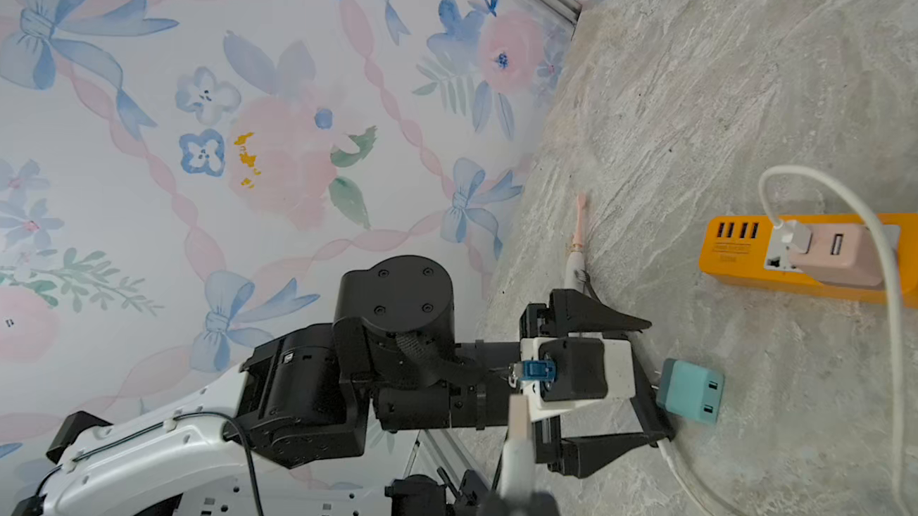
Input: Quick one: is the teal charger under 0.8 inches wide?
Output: Nope.
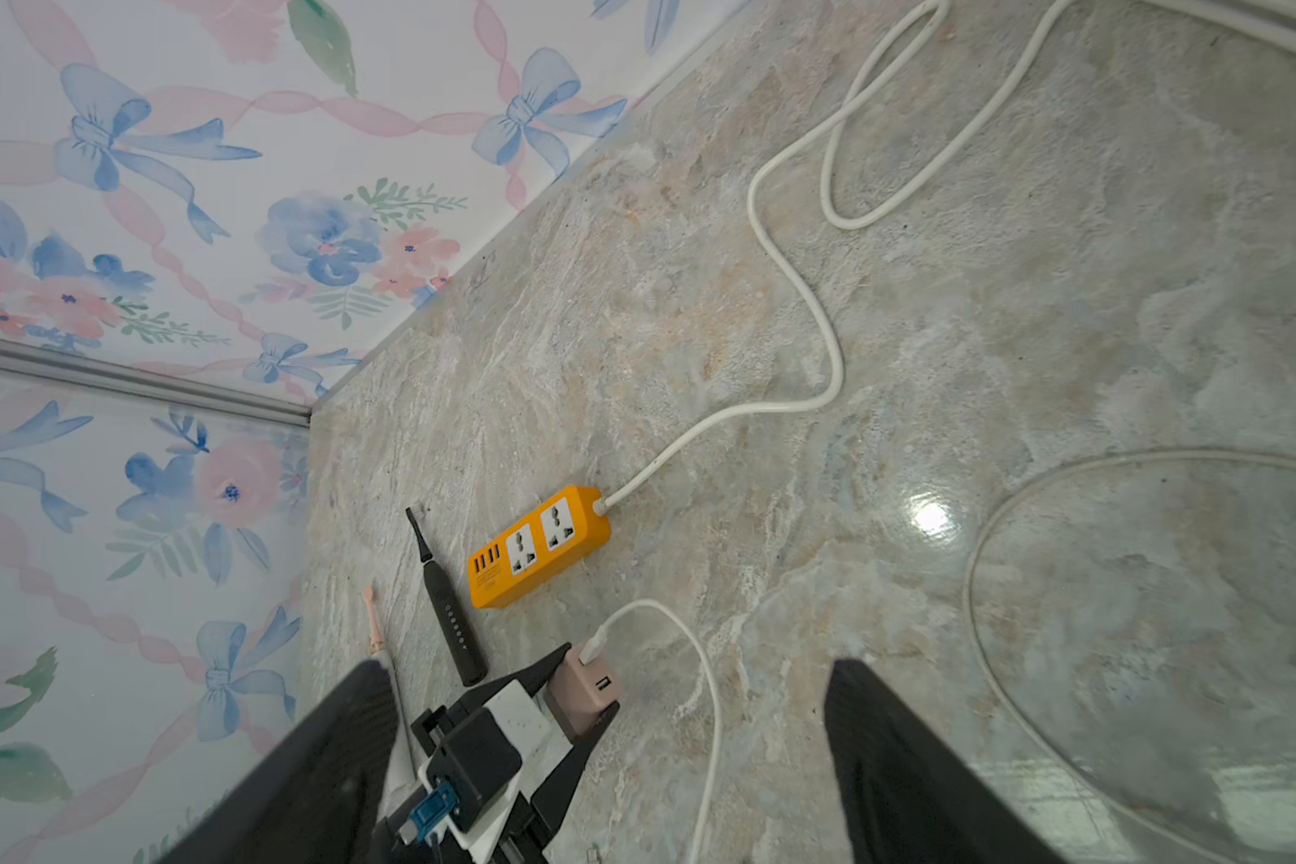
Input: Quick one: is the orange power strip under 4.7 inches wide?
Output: Yep.
